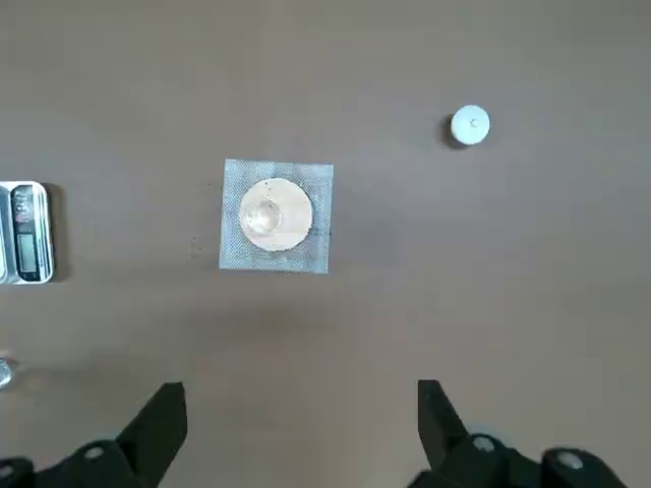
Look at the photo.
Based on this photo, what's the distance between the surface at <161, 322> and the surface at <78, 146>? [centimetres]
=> 28.6 centimeters
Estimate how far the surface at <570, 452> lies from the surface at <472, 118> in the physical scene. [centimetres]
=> 51.3 centimeters
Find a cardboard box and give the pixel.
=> I'd need a view that shows the cardboard box, and this one doesn't.
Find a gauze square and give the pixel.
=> <313, 254>
